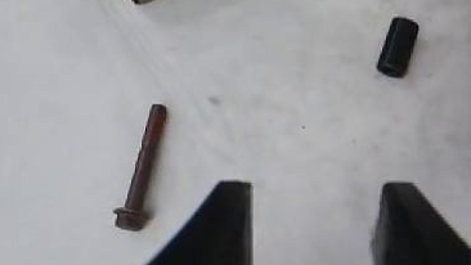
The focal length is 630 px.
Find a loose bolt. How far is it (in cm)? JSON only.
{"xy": [138, 169], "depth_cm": 37.0}
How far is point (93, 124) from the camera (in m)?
0.394
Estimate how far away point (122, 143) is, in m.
0.387
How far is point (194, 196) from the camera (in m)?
0.369
